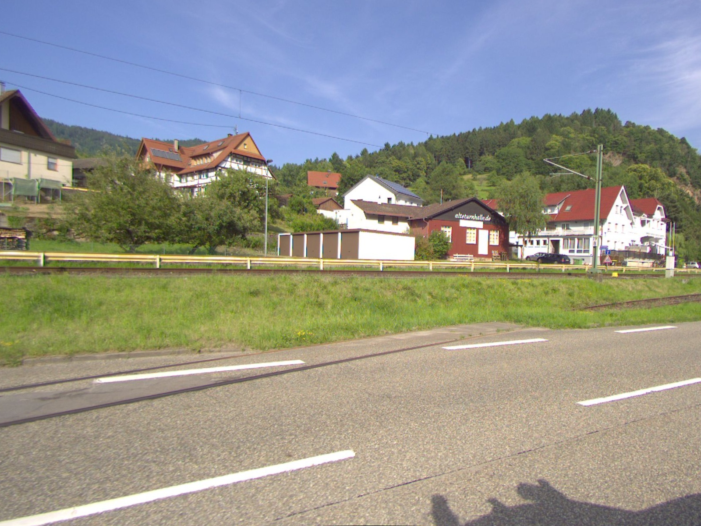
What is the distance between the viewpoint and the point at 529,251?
221 ft

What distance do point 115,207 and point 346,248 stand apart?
16490mm

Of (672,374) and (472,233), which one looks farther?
(472,233)

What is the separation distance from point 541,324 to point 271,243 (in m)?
37.8

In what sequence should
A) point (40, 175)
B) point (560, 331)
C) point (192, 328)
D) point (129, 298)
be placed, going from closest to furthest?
point (192, 328)
point (129, 298)
point (560, 331)
point (40, 175)

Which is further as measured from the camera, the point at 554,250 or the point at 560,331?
the point at 554,250

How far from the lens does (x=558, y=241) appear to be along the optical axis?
63.4 metres

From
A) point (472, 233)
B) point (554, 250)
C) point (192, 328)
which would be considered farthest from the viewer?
point (554, 250)

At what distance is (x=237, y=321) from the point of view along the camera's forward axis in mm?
9389

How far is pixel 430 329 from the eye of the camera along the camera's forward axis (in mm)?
10517

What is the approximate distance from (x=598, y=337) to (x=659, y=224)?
272 feet

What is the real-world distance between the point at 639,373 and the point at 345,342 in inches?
202

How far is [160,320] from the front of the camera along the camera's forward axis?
28.1ft

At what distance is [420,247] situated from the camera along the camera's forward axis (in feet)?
123

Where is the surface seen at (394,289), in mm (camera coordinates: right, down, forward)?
(1493, 860, 14430)

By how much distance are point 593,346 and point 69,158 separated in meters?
58.3

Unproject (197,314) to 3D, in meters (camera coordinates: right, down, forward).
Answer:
(-3.28, 1.08, 9.49)

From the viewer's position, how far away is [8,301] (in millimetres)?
8678

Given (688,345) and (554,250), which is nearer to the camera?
(688,345)

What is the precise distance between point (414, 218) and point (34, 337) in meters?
49.8

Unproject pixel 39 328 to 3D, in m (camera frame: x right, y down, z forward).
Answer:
(-5.34, 1.08, 7.76)

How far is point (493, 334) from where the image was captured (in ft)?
33.1

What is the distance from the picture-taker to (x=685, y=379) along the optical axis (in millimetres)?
6008
